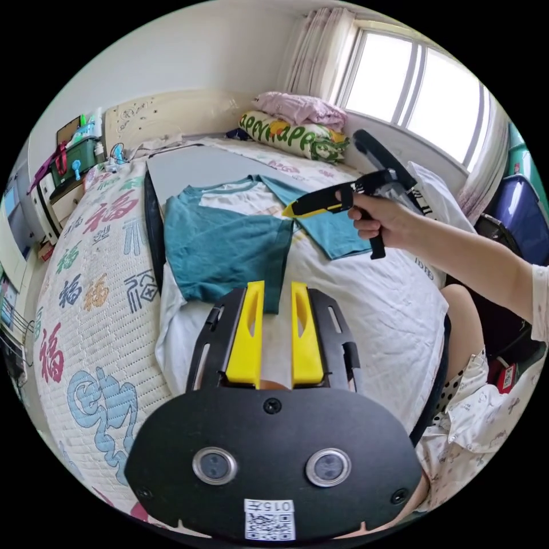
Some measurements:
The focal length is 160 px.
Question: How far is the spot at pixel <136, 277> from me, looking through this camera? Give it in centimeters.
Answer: About 30.6 centimeters.

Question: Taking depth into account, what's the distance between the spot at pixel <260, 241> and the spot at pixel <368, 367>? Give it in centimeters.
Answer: About 39.4 centimeters.

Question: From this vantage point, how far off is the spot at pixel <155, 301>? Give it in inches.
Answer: About 11.4 inches.

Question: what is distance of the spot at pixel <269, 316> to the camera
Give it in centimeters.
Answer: About 30.7 centimeters.

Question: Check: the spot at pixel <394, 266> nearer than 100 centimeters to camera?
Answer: Yes.

